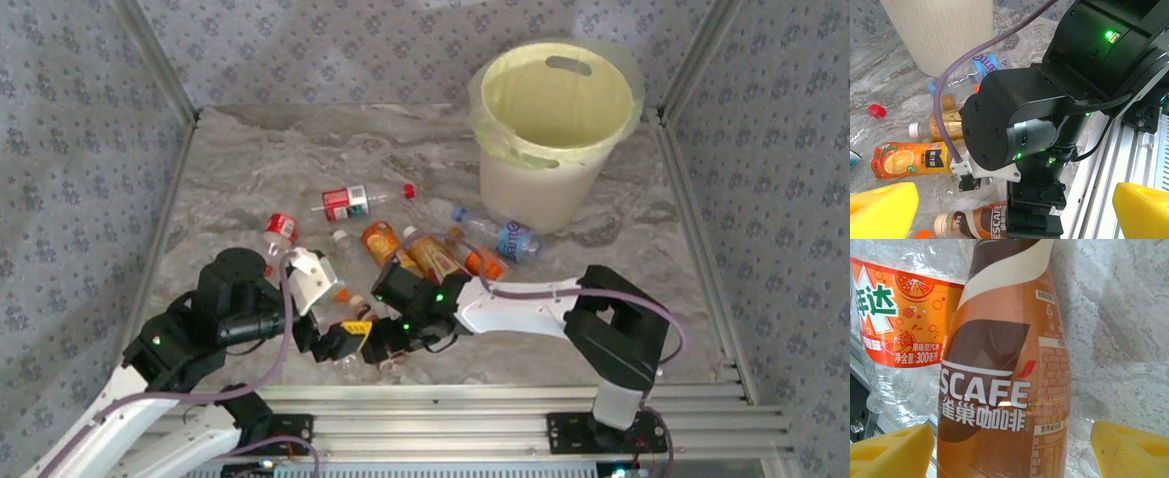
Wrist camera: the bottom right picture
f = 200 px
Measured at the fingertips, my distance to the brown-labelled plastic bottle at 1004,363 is 0.04 m.
